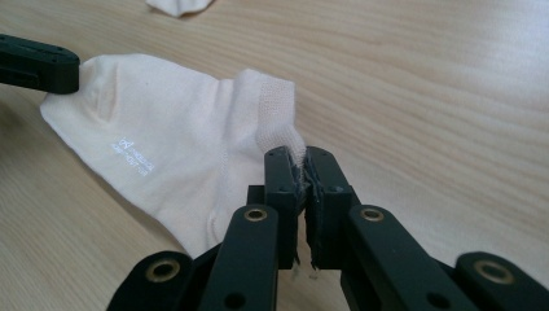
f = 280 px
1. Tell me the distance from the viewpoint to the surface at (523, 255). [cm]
11.4
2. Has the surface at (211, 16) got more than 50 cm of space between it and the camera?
Nope
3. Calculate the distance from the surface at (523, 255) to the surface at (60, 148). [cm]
26.8
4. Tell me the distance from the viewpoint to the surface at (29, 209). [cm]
17.4
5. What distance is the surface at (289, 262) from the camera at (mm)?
80
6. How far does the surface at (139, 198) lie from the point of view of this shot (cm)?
15.3
